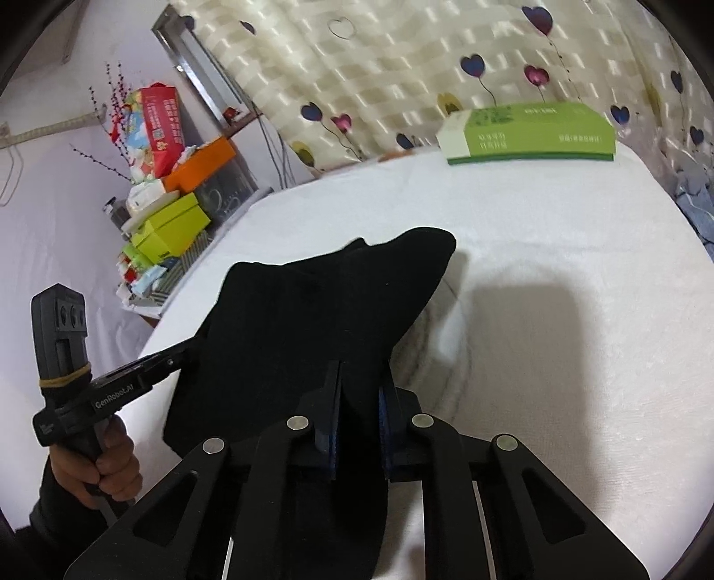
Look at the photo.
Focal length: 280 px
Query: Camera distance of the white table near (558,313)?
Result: 13.6 cm
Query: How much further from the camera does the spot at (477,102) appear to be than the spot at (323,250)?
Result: 5.6 cm
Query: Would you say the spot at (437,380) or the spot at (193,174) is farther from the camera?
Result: the spot at (193,174)
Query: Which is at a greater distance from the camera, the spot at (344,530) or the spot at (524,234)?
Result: the spot at (524,234)
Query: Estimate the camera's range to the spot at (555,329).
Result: 13.1 cm
